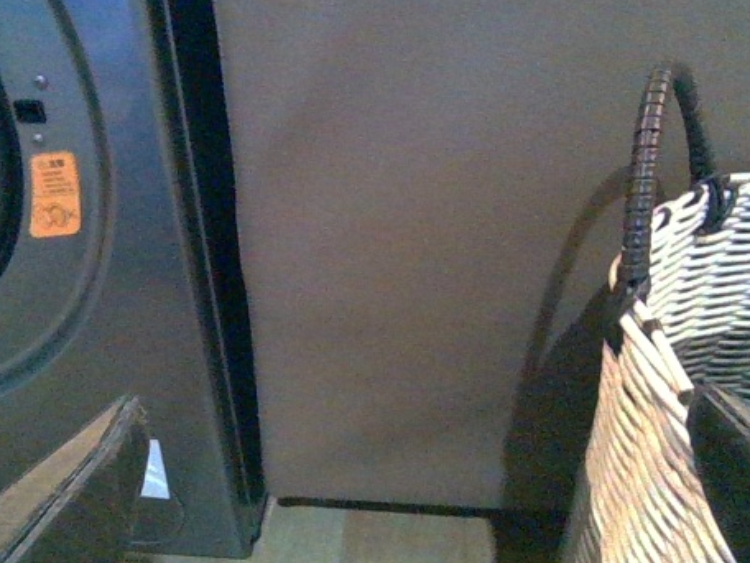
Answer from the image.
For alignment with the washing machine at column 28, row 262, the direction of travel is left.
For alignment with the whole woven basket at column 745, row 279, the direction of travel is right.
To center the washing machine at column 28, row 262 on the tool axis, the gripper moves 20.8 centimeters left and 13.8 centimeters down.
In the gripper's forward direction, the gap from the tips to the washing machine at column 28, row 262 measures 27.2 centimeters.
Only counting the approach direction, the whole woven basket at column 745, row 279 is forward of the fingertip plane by 26.1 centimeters.
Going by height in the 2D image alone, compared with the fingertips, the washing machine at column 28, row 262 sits higher.
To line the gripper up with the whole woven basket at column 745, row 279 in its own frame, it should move 23.3 centimeters right and 14.2 centimeters down.
